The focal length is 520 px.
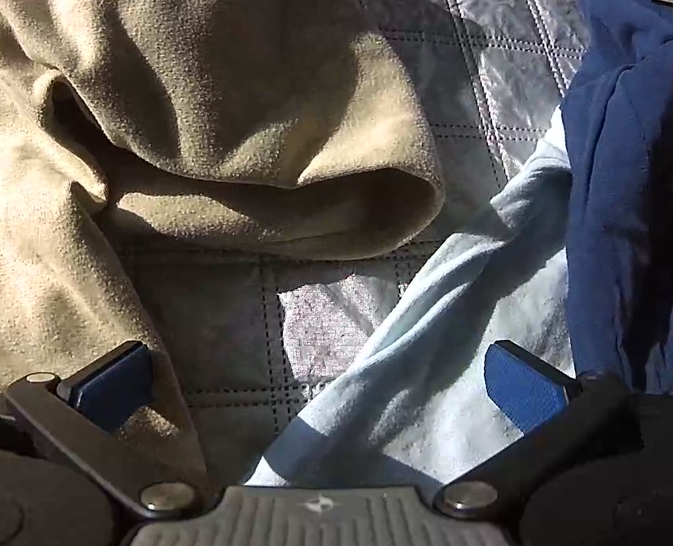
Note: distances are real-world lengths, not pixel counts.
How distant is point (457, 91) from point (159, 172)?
0.431ft

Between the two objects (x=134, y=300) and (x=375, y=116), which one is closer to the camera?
(x=134, y=300)

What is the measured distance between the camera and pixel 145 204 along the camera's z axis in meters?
0.161

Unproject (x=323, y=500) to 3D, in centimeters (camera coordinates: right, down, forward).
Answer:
(-0.2, 3.1, 6.5)

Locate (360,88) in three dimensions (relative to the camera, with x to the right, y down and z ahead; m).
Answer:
(0.009, -0.066, 0.178)

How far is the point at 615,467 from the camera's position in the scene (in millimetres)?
63

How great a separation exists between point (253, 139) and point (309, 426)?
9.2cm

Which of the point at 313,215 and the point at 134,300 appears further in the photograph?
the point at 313,215

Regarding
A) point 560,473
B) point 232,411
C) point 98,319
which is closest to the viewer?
point 560,473

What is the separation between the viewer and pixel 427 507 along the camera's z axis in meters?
0.063

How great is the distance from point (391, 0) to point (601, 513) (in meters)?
0.227

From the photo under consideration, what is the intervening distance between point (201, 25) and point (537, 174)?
0.134m

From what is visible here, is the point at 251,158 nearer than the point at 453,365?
Yes

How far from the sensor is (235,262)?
0.589 ft

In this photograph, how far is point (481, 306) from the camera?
18.4 centimetres

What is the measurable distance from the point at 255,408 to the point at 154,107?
104 mm

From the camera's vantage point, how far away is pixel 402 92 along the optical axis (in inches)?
7.03

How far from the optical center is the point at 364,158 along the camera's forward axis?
0.519 feet

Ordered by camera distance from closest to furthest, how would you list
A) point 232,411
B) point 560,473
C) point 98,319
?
point 560,473 → point 98,319 → point 232,411

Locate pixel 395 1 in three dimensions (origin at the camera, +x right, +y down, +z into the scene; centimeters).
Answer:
(2.9, -12.7, 21.7)

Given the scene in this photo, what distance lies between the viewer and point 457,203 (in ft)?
0.651

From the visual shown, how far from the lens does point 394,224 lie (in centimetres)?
18.0

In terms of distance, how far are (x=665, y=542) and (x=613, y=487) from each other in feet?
0.043
